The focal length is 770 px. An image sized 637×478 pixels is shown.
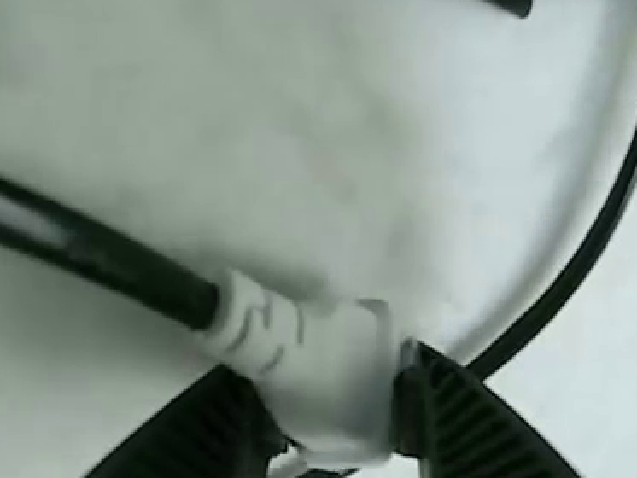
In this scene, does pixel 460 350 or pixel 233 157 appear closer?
pixel 233 157

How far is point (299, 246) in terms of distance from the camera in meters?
0.120

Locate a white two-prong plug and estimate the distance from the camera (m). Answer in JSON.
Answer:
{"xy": [301, 332], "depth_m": 0.111}

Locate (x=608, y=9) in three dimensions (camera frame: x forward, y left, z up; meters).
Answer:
(0.123, -0.047, 0.037)

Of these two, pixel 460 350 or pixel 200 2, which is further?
pixel 460 350

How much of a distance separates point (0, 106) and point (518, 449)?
0.081 meters

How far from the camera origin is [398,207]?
0.402 ft

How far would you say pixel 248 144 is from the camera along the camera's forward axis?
0.371 feet

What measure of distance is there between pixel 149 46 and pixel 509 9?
2.10 inches

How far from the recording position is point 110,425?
0.119m

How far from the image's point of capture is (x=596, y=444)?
0.148m

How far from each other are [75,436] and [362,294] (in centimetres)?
4.8

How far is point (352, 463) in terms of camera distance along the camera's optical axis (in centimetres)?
12.0

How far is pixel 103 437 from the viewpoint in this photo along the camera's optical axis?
11.9 centimetres

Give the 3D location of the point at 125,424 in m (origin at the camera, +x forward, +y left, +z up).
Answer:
(0.119, 0.029, -0.028)

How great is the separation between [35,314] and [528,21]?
0.086m

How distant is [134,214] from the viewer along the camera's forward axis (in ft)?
0.366

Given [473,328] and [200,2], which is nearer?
[200,2]
